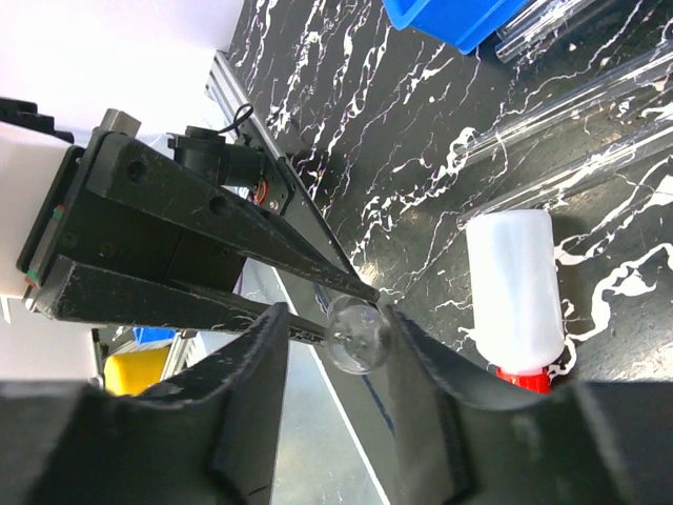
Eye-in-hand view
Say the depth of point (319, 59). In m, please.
approximately 0.529 metres
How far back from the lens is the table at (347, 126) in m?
approximately 0.487 metres
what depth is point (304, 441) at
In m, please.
approximately 0.568 metres
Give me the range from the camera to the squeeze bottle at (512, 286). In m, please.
approximately 0.277 metres
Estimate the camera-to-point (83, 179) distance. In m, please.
approximately 0.141 metres
